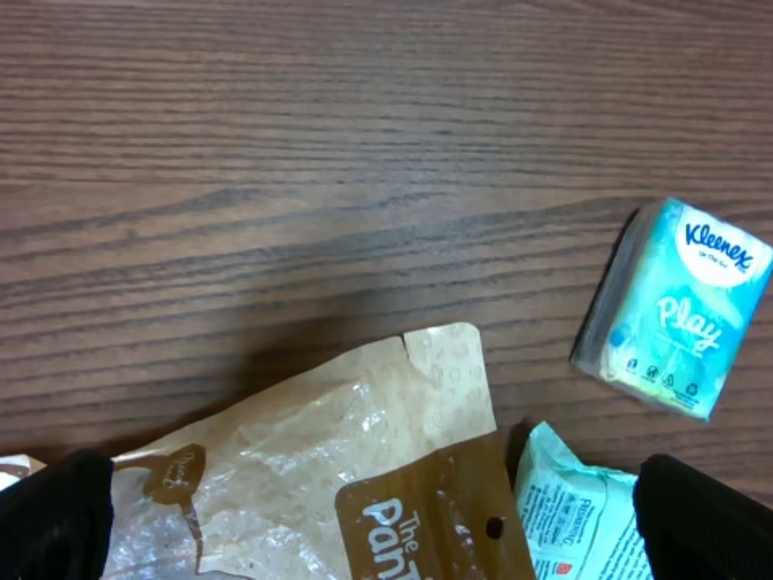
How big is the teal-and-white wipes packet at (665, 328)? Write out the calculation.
Physical size ≈ 7.3 cm
Edge pixels: (637, 395), (713, 218)
Apparent size = √((713 - 637)² + (395 - 218)²) = 193 px
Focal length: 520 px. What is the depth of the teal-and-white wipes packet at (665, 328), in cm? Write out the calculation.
Distance = focal length × physical size / apparent size = 520 × 7.3 / 193 = 19.7 cm
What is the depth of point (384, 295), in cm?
21.6
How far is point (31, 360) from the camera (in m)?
0.206
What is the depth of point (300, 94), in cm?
21.5
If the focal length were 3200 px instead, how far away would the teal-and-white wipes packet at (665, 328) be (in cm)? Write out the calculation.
Distance = focal length × physical size / apparent size = 3200 × 7.3 / 193 = 121.0 cm
